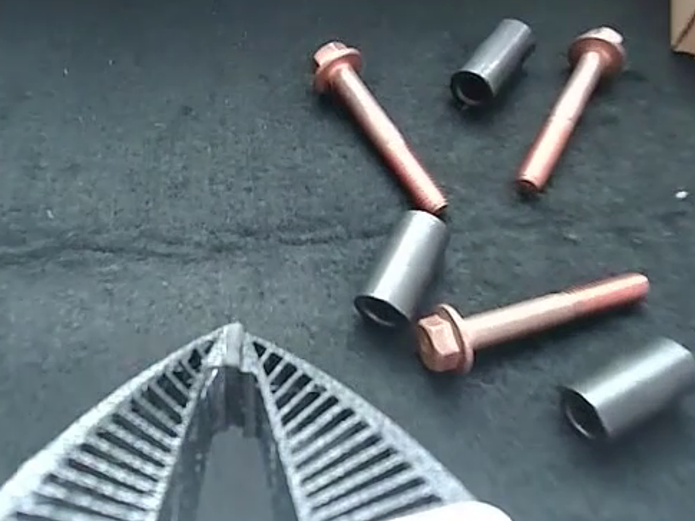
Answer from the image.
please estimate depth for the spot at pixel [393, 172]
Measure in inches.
8.5 inches
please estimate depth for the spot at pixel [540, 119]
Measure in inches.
9.2 inches
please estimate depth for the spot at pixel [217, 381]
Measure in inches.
4.4 inches
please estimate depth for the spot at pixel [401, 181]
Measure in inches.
8.3 inches
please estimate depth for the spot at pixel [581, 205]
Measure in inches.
8.6 inches
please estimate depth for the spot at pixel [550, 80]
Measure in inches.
9.6 inches
